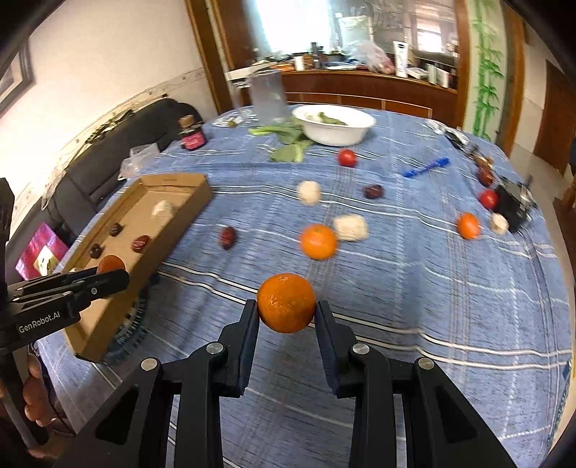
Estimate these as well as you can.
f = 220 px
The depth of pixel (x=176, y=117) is 109.5 centimeters.
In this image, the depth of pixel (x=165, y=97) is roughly 101.2 centimeters.
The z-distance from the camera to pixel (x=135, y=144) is 94.6 centimeters.
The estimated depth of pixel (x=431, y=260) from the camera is 19.6 centimeters.
